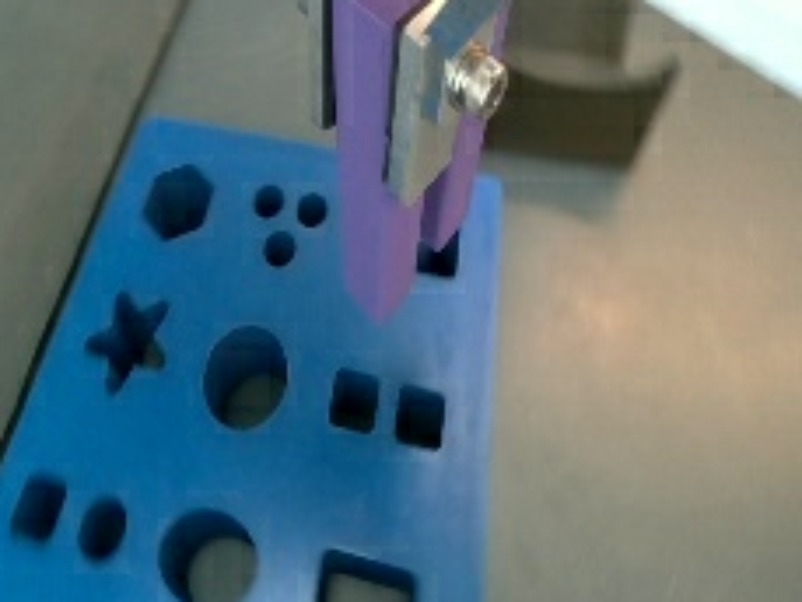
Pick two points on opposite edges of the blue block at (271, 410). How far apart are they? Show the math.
Physical size ≈ 23.2 cm
Edge pixels: (28, 396), (489, 424)
Size in the image = √((489 - 28)² + (424 - 396)²) = 462 px
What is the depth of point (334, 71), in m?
0.144
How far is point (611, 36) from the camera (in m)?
0.420
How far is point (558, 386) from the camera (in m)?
0.322
